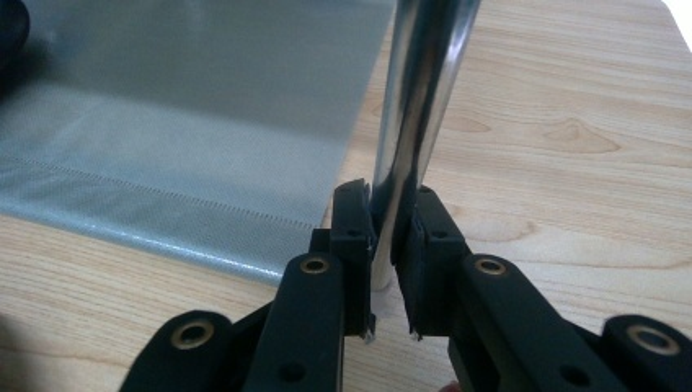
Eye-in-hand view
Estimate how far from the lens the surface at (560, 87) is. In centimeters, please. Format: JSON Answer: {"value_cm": 21.7}
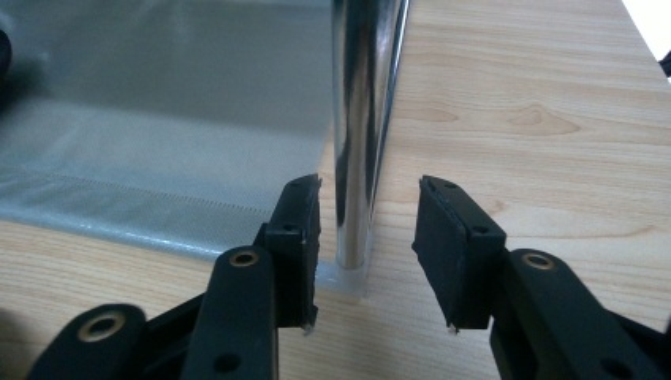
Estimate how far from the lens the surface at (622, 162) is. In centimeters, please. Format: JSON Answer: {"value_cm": 18.1}
